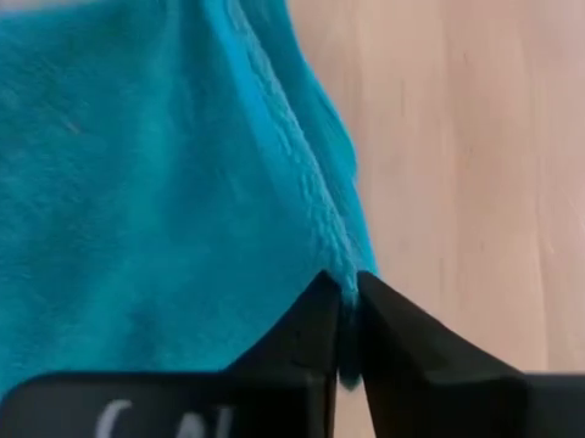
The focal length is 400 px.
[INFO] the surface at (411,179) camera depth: 17.5 centimetres
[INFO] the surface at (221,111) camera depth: 15.1 centimetres
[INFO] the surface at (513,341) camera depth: 18.1 centimetres
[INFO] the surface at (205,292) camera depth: 14.8 centimetres
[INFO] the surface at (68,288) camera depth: 13.8 centimetres
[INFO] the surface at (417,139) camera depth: 17.8 centimetres
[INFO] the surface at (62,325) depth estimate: 13.7 centimetres
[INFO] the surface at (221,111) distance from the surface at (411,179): 8.7 centimetres
